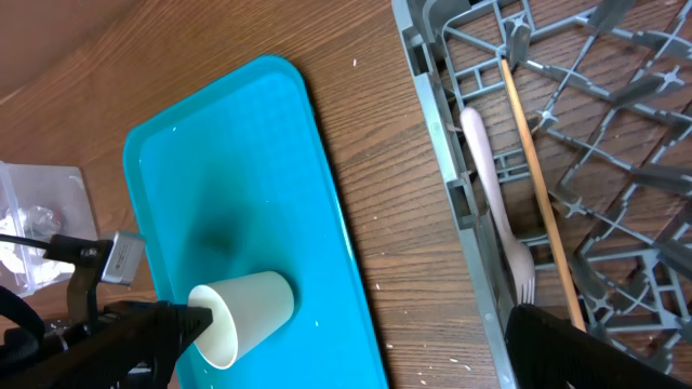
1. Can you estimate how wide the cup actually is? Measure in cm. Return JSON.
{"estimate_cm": 8.3}
